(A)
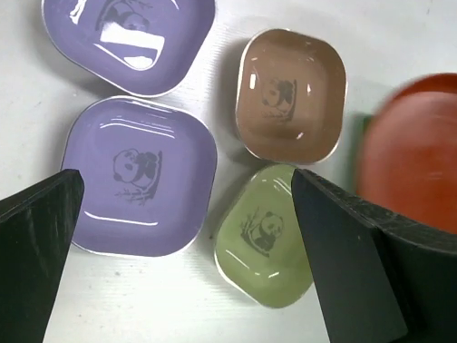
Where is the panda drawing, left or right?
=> Left.
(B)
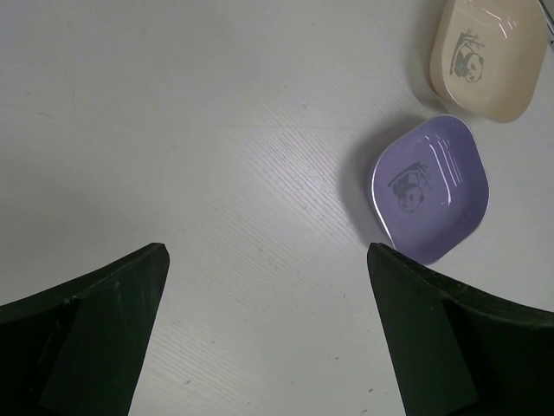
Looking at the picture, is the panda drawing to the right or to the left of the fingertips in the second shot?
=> Right.
